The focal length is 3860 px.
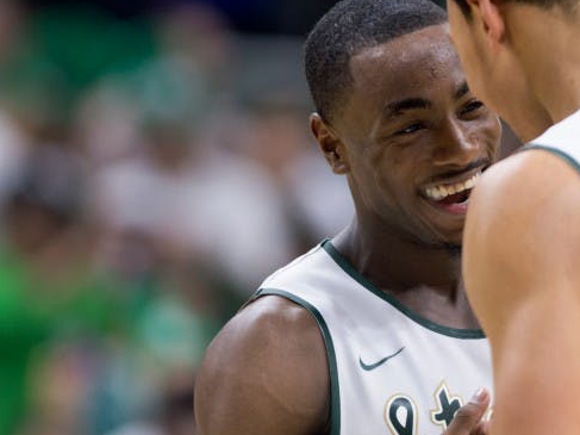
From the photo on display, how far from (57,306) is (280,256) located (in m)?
2.05

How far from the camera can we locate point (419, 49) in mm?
7743

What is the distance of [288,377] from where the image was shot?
744cm

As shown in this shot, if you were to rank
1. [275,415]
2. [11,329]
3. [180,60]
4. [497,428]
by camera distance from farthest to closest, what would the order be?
[180,60]
[11,329]
[275,415]
[497,428]

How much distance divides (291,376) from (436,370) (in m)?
0.41

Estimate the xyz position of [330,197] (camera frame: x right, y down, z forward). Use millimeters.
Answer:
(240, -120, 22892)

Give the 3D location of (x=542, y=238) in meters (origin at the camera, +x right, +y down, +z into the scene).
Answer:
(0.39, 0.03, 5.91)

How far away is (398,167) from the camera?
25.4 feet

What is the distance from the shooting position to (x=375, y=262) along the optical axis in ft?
26.3

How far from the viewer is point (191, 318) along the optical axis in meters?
20.2

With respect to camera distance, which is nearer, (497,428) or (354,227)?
(497,428)

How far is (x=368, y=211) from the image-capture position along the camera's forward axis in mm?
8014

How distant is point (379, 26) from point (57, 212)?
40.3ft

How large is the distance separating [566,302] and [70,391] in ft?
43.4

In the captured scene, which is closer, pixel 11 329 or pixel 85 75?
pixel 11 329

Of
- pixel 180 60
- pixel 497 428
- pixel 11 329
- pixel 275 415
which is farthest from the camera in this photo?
pixel 180 60

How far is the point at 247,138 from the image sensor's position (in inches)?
928

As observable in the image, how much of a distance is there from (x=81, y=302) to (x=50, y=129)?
2.04 metres

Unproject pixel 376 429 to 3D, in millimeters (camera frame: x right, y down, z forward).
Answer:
(169, 413, 7501)

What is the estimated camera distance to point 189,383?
56.7 ft

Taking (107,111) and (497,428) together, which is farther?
(107,111)

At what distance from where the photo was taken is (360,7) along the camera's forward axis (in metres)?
8.01

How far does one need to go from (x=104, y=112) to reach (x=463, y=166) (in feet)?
51.3
